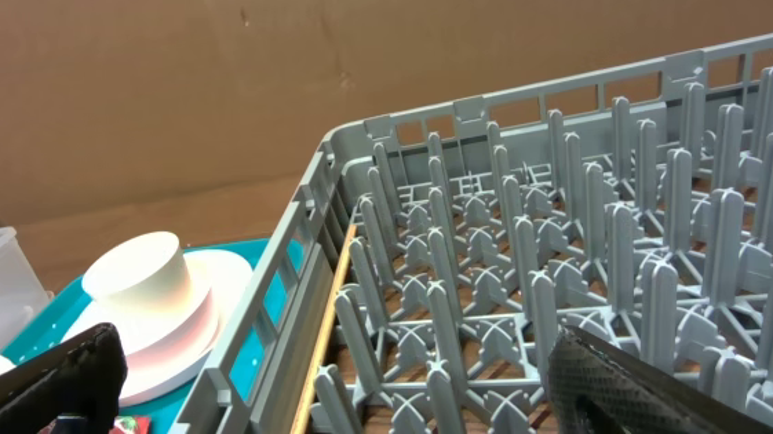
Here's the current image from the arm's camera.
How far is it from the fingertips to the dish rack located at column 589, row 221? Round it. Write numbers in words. Twenty-nine centimetres
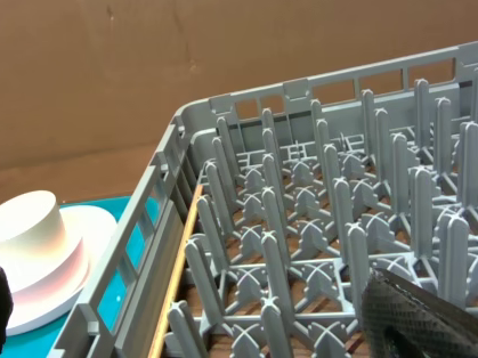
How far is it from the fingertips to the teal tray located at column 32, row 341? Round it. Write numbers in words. Thirty centimetres
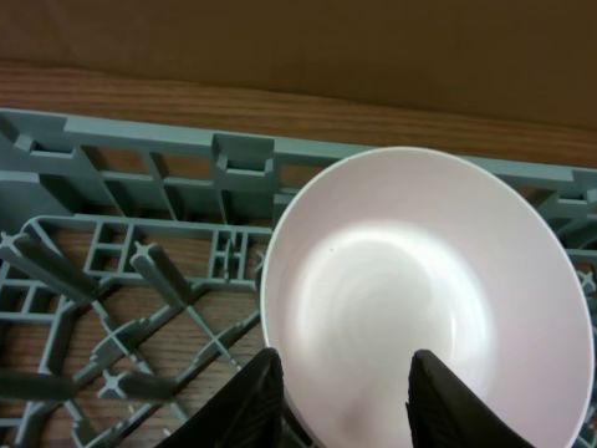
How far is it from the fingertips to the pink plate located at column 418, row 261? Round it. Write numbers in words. Ten centimetres
